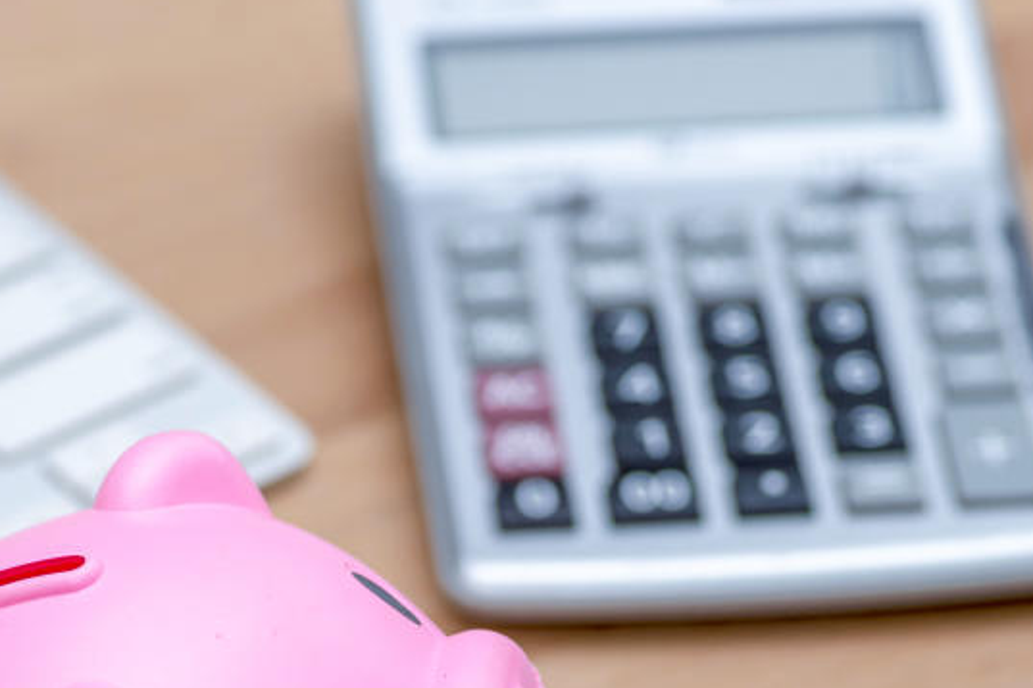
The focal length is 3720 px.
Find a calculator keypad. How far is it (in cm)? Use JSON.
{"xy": [743, 364], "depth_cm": 66.0}
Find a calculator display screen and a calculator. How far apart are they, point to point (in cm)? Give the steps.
Calculator display screen: pixel (680, 79), depth: about 70.8 cm
Calculator: pixel (714, 271), depth: about 67.4 cm
Offset in the image plane: about 4.0 cm
Depth offset = 70.8 - 67.4 = 3.4 cm
Straight-line distance = sqrt(offset in the image plane^2 + depth offset^2) = sqrt(4.0^2 + 3.4^2) = 5.2 cm
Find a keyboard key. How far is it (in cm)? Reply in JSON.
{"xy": [72, 389], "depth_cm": 66.7}
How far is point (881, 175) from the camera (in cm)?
69.3
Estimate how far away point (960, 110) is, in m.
0.70
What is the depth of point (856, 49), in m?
0.72
